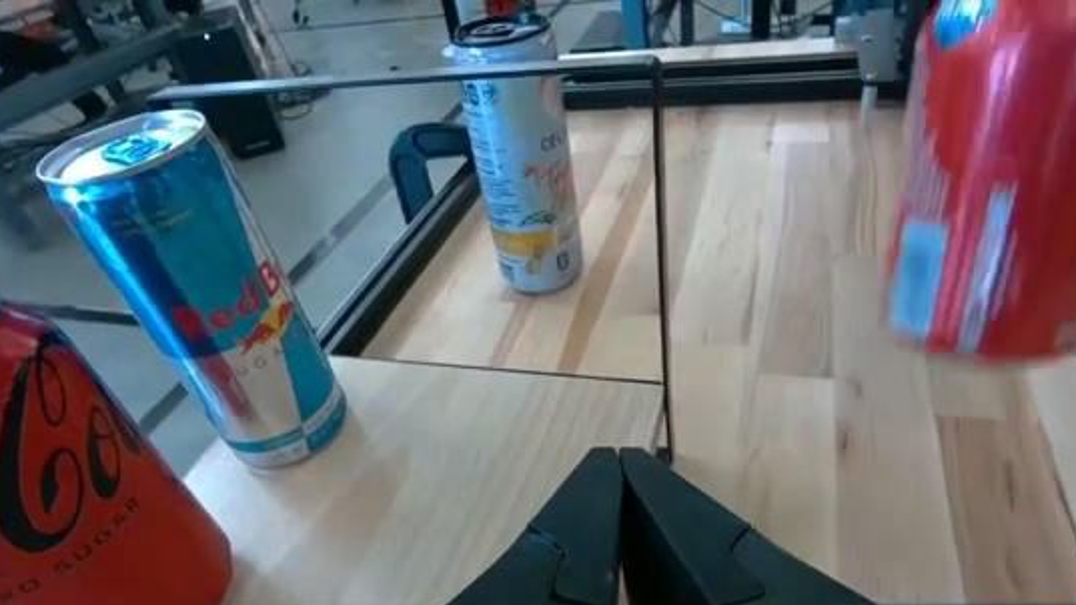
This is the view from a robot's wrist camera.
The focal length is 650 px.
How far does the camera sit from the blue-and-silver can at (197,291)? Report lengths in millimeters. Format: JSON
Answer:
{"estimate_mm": 221}
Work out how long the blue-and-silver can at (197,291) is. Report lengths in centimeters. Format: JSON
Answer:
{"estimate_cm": 14.1}
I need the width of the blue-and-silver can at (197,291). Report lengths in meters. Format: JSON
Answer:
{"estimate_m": 0.051}
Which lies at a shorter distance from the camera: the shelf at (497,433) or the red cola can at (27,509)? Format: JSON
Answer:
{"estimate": "red cola can"}
